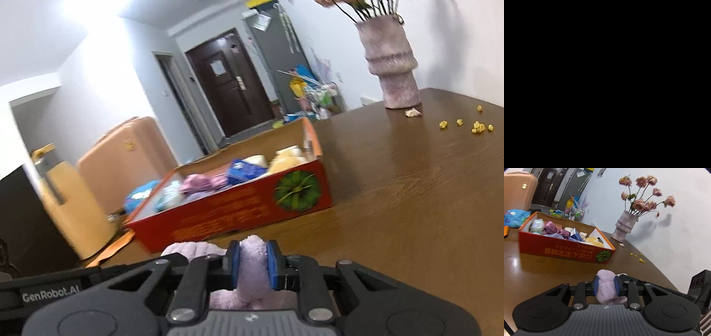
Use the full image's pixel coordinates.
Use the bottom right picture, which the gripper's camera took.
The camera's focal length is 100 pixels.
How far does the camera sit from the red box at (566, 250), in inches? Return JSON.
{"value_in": 10.5}
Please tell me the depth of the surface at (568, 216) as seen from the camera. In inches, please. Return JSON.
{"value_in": 82.5}
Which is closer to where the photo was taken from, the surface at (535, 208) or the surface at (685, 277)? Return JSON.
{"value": "surface at (685, 277)"}
